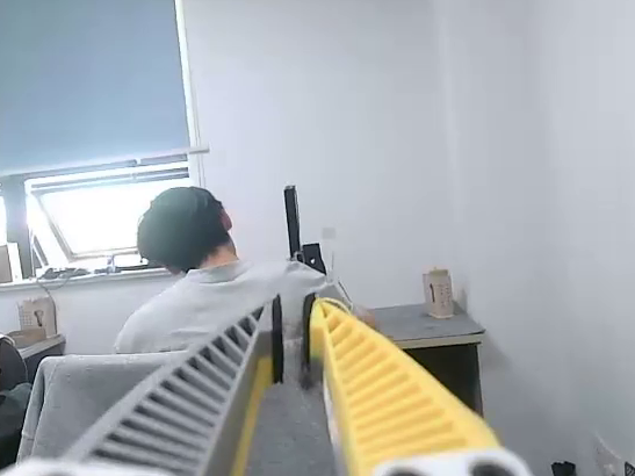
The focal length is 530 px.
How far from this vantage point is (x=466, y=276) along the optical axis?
260.9cm

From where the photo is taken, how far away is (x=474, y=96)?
7.610 feet

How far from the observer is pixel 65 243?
116.34 inches

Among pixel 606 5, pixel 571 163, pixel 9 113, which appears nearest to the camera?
pixel 606 5

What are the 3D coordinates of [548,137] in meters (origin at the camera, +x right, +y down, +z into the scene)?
(0.819, -0.357, 1.886)

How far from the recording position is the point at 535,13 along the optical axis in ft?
6.065

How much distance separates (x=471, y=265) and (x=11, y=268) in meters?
2.518

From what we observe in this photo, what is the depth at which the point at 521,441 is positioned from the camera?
7.961 feet

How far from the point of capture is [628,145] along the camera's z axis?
4.979 ft

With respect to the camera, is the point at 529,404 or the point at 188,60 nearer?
the point at 529,404

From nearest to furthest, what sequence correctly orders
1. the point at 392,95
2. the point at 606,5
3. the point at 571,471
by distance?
1. the point at 606,5
2. the point at 571,471
3. the point at 392,95

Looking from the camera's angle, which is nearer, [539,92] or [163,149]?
[539,92]

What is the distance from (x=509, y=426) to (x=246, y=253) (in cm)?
146.9

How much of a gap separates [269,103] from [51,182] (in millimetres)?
1312

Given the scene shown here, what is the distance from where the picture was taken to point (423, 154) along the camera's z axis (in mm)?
2606

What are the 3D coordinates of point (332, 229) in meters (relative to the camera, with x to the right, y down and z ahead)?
(0.076, -0.044, 2.671)

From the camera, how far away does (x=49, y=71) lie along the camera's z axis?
2.819 metres

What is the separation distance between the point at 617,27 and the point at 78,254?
271.6cm

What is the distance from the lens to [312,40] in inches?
102.91

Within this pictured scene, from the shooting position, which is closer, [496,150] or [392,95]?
[496,150]

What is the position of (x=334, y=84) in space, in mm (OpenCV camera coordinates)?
(87, -770, 2618)

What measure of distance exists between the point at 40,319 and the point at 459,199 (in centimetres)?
236.0

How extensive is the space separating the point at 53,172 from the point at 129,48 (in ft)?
2.618
